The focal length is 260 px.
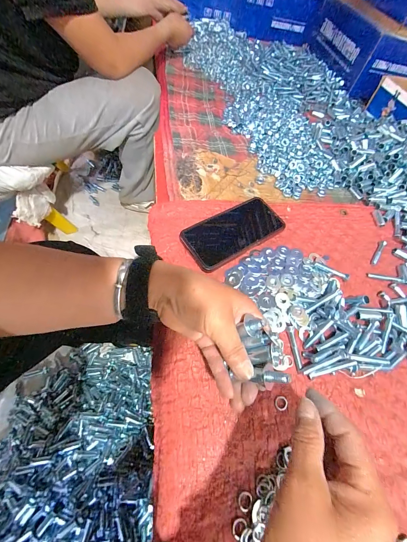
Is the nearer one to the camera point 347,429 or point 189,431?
point 347,429

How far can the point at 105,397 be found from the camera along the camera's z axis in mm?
656

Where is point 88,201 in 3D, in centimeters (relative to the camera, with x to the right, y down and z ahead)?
(-42.9, -27.0, 97.4)

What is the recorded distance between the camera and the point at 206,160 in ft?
1.573

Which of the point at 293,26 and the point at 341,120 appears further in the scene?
the point at 293,26

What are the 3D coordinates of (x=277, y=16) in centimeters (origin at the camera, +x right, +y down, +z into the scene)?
(28.6, -97.9, 87.3)

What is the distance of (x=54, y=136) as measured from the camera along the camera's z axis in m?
0.594

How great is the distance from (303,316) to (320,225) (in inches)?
7.39

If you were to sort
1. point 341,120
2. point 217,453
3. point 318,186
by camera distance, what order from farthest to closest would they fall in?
point 341,120, point 318,186, point 217,453

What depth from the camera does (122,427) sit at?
60.1cm

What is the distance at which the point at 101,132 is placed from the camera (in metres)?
0.620

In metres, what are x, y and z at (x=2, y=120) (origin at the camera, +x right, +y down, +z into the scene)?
(-0.420, -0.321, 0.540)

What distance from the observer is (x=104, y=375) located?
69.6cm

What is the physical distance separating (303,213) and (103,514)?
0.674 meters

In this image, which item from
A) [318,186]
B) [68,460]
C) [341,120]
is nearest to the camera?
[318,186]

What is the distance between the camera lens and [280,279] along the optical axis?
374mm

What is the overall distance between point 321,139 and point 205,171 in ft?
1.049

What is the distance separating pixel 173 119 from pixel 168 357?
19.62 inches

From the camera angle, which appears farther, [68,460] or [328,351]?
[68,460]

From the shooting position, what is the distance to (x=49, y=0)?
0.406m

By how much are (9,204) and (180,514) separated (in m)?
0.743

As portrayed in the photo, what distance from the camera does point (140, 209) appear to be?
941mm

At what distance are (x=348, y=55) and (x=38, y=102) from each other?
89.2cm
